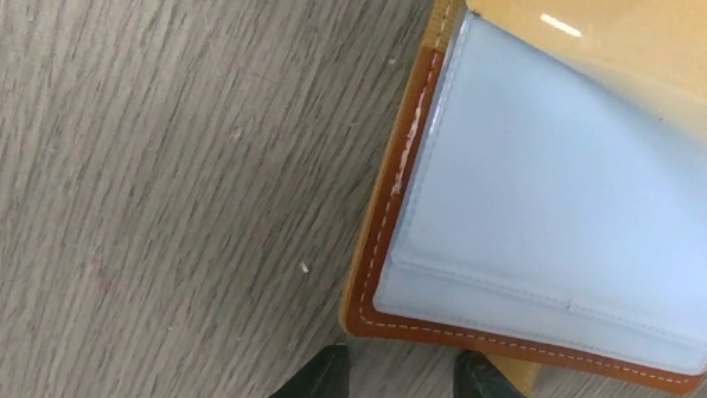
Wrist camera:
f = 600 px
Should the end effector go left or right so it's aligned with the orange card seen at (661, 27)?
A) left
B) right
B
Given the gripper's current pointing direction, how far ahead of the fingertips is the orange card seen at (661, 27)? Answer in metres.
0.020 m
